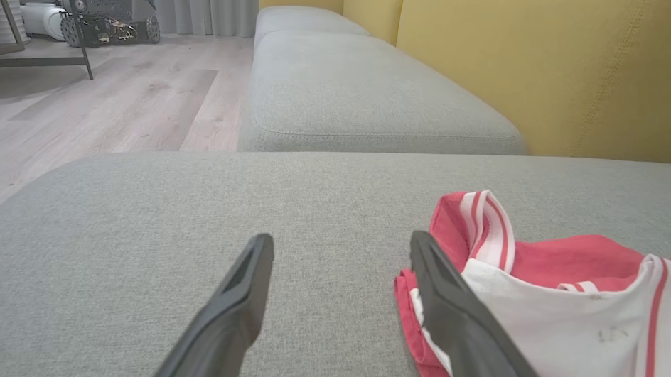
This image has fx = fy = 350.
| the spot at (30, 141) distance from viewpoint | 124 centimetres. |
| true distance the spot at (270, 369) to the spot at (30, 141) | 152 centimetres. |
| the spot at (516, 196) range from camera | 36 centimetres. |
| nearer item, the spot at (270, 369) vs the spot at (325, 195) | The spot at (270, 369). |
| which farther the spot at (485, 347) or the spot at (605, 364) | The spot at (605, 364). |
| Euclidean the spot at (485, 347)–the spot at (214, 179) | 34 centimetres. |
| the spot at (214, 179) observed depth | 37 centimetres. |
